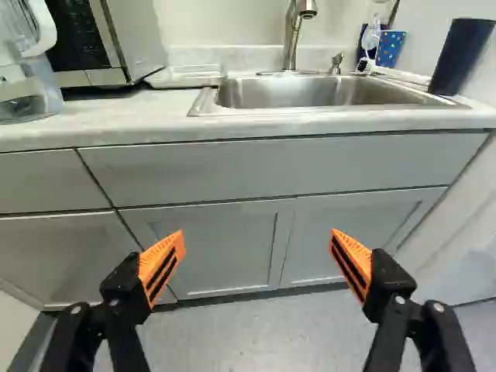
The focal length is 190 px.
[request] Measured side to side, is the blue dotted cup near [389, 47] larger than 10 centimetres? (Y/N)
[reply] N
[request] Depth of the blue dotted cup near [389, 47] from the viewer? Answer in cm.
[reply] Maybe 66.0 centimetres.
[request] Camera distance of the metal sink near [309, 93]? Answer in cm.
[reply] Close to 75.0 centimetres.
